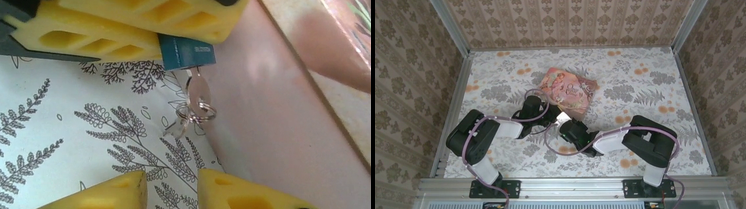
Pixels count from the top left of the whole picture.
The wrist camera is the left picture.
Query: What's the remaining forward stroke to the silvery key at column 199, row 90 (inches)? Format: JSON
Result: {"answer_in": 0.5}
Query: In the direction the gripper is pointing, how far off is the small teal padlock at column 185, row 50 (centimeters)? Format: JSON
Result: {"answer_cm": 0.8}
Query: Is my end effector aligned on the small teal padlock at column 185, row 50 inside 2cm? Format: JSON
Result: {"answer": false}
